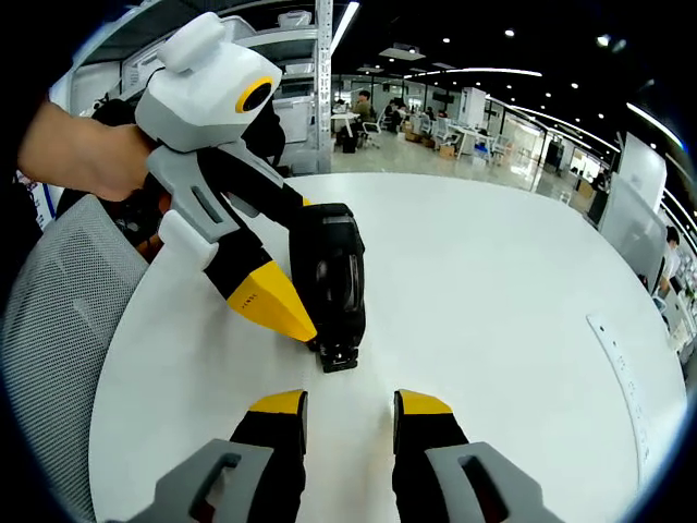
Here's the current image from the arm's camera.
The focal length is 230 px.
What's the distance to pixel <259, 309> from the camera position?
[A] 105 millimetres
[B] 221 millimetres
[C] 50 millimetres
[D] 24 millimetres
Answer:
[A]
I'd like to know the distance between pixel <376, 96> and pixel <345, 429>.
[A] 3170 millimetres
[B] 6128 millimetres
Answer:
[B]
What's the camera depth reading for pixel <345, 429>?
[A] 122 millimetres
[B] 60 millimetres
Answer:
[A]
What distance separates pixel <376, 96> from the camera?
[A] 2168 millimetres
[B] 8316 millimetres
[C] 4246 millimetres
[D] 1107 millimetres
Answer:
[C]
How far back from the lens is pixel <477, 257>?
[A] 475 millimetres
[B] 257 millimetres
Answer:
[B]
What's the depth to pixel <378, 246>?
[A] 459 millimetres
[B] 261 millimetres
Answer:
[B]
Looking at this photo, what's the depth of pixel <503, 359>?
[A] 156 millimetres
[B] 97 millimetres
Answer:
[A]
